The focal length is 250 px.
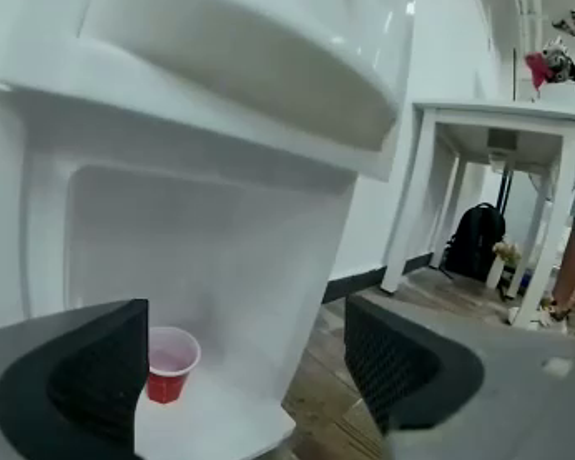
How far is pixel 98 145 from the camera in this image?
0.344 feet

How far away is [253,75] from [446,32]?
156.3 centimetres

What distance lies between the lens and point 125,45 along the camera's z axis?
2.63 inches

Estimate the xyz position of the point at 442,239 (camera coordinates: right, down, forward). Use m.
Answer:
(0.979, 0.096, 1.521)

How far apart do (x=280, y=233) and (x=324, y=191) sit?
0.065m

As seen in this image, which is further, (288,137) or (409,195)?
(409,195)

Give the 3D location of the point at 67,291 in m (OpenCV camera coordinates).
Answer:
(-0.137, 0.047, 0.128)

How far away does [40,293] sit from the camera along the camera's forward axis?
0.112 m

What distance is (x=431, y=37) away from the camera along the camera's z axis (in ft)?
2.824

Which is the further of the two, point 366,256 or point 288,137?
point 366,256

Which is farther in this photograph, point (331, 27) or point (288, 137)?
point (331, 27)

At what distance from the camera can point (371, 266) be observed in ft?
3.225

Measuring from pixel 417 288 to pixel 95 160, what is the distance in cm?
130.0

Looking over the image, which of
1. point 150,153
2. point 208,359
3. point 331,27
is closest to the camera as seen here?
point 150,153

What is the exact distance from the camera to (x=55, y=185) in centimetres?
9.8

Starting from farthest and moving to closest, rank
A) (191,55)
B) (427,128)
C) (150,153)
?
(427,128) > (150,153) > (191,55)

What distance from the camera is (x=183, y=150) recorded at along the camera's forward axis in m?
0.137

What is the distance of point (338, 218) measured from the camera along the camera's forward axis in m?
0.280

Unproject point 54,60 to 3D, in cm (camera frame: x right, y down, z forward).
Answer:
(-8.5, -5.7, 5.4)

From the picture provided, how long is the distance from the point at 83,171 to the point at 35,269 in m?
0.065

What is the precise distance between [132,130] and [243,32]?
7.9 cm

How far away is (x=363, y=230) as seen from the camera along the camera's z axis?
2.781 ft

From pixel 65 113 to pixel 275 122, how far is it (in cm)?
10.9
